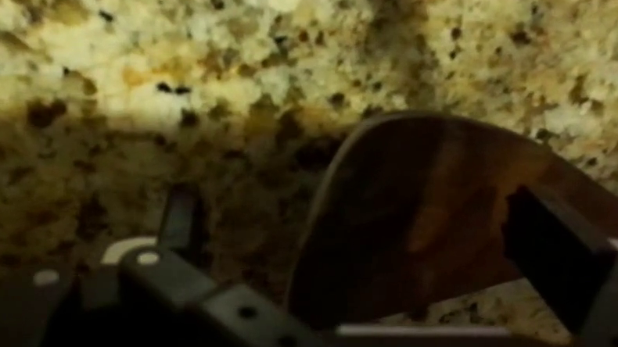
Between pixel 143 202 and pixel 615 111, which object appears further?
pixel 615 111

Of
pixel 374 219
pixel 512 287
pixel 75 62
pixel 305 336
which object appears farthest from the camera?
pixel 512 287

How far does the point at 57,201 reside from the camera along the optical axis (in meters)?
0.159

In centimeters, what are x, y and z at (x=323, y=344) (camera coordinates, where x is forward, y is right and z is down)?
(8.5, 0.2, 2.5)

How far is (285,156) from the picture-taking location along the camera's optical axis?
17.2 centimetres

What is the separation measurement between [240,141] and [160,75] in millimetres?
30

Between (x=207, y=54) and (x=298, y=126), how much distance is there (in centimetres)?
3.5

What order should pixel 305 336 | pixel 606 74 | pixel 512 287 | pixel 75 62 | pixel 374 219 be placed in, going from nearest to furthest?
pixel 305 336
pixel 75 62
pixel 374 219
pixel 606 74
pixel 512 287

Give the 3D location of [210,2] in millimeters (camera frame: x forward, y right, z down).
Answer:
(145, -26, -44)

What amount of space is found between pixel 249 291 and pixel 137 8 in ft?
0.270

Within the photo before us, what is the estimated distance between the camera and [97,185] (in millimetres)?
160

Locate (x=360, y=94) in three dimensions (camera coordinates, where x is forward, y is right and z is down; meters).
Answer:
(0.169, 0.015, -0.023)

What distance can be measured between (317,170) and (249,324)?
93 millimetres

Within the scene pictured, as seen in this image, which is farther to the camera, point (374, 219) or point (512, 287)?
point (512, 287)

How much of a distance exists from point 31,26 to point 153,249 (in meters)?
0.067

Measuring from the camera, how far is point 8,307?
95 millimetres

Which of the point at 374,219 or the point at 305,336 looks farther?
the point at 374,219

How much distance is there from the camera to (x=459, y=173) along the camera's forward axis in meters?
0.172

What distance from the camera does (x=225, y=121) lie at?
162 mm

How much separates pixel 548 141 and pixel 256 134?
0.097 metres

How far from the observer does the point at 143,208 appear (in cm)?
16.8

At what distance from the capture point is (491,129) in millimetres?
169

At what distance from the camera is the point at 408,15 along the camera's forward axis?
16.1 cm
